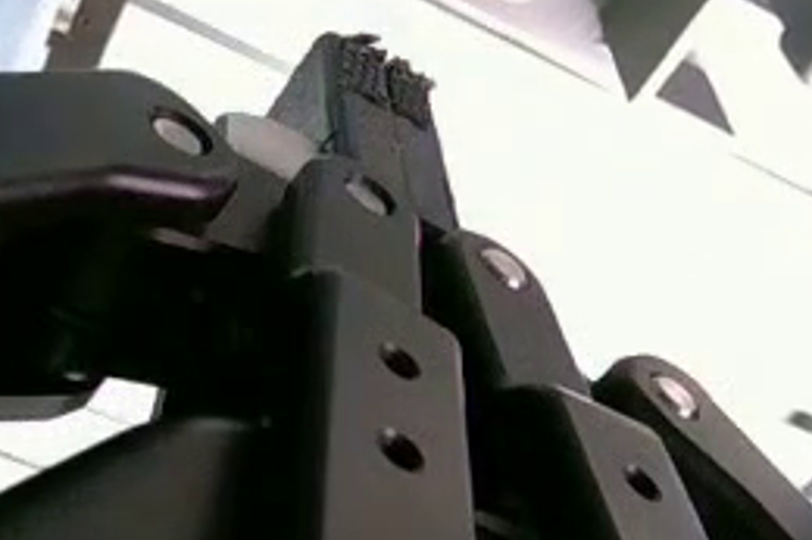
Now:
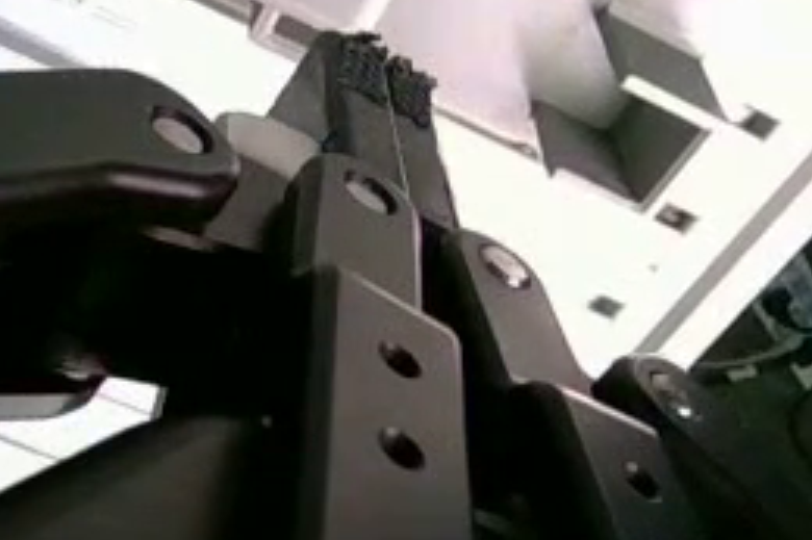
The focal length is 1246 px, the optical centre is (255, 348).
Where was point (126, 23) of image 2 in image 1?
[468, 81]
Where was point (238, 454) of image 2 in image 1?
on the gripper
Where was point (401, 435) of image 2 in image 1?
on the gripper
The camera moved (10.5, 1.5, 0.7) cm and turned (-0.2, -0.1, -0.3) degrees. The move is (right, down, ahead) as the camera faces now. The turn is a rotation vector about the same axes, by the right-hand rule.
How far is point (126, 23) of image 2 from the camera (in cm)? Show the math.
Match in image 1: (468, 81)
Lens distortion: small
Without the rotation = (468, 81) rotated by (0.2, 0.1, 0.3) degrees = (472, 77)
Shift in x = 472 - 126 = 346 px
Pixels from centre = 472 - 255 = 217 px
Depth = (focal length * move right - pixels from centre * move ahead) / shift = (1246 * 10.5 - 217 * 0.7) / 346 = (13083 - 151.9) / 346 = 12931.1 / 346 = 37.4 cm
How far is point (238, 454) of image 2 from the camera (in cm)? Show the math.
Match in image 1: it moves with the camera, so can't triangulate
Estimated depth ≈ 9.5 cm
